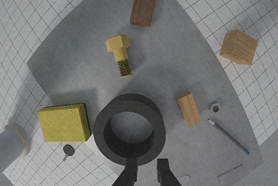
### Which horizontal and vertical shift centers the end effector on the block at 188,108? In mm, please.
Right: 63mm / up: 17mm

### Side of the sponge at 65,123 with respect to the end effector: left or right?
Left

### Horizontally speaking, is the pen right of the tool tip?
Yes

### How far does the arm still need to advance before the fingertips are even with the bolt? In mm, please.
109mm

### Please say distance from gripper finger tip until the cube at 238,48. In mm, please.
201mm

